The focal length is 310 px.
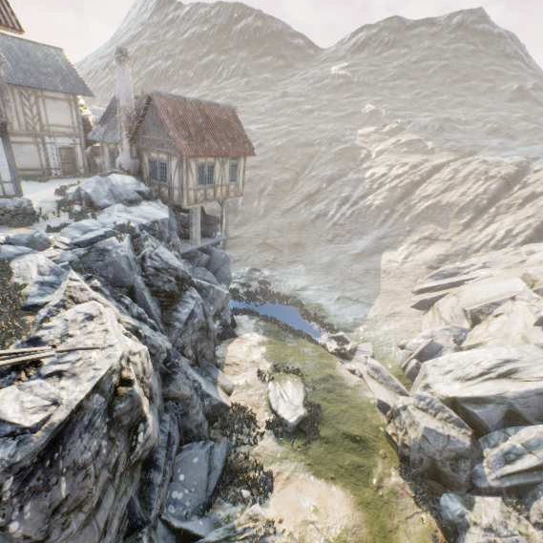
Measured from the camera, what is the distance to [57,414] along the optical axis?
470 centimetres

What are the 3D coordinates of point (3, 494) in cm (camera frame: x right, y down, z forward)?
(-365, 303, 388)

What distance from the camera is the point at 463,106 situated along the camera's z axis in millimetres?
71160

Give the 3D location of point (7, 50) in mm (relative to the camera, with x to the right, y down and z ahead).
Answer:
(-17441, -14545, 19989)

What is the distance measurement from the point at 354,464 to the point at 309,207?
3451 cm

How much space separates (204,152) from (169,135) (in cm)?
217

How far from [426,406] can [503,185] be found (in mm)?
36762

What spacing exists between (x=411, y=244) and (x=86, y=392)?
36.4 meters

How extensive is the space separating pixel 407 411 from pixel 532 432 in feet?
15.2

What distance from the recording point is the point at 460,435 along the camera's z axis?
44.5 ft

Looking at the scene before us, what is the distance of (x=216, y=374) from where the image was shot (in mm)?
15196

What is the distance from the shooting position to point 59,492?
452 centimetres

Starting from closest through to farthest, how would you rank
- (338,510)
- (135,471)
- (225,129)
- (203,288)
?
1. (135,471)
2. (338,510)
3. (203,288)
4. (225,129)

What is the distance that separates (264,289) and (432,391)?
1745 centimetres

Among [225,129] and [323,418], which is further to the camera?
[225,129]

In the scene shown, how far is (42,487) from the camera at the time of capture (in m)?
4.31

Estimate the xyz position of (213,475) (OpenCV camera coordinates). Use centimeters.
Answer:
(-216, 751, 1085)

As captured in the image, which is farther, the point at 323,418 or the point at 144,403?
the point at 323,418

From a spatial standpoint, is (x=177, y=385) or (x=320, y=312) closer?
(x=177, y=385)

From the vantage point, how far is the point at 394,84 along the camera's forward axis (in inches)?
3218

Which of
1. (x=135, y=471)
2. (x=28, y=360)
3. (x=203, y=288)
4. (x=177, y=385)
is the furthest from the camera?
(x=203, y=288)

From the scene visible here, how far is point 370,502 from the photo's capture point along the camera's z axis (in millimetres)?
11853

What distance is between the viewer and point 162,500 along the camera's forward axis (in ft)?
27.6
